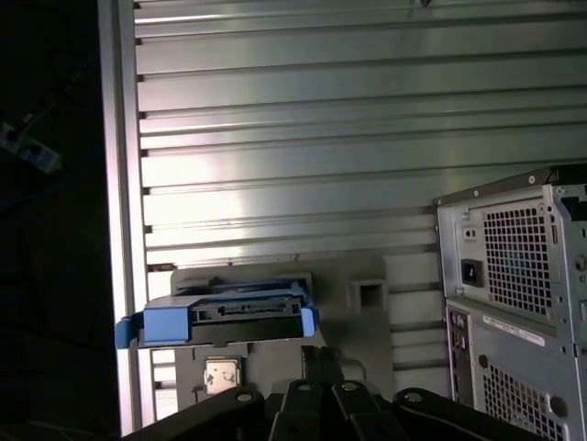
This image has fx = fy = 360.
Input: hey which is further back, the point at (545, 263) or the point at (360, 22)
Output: the point at (360, 22)
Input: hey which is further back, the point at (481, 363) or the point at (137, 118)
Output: the point at (137, 118)
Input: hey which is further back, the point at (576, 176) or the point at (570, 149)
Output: the point at (570, 149)
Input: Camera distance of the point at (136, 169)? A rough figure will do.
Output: 0.37 meters
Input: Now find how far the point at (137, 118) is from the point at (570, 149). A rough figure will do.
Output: 0.46 meters
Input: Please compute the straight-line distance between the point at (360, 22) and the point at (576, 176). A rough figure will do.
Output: 0.27 meters
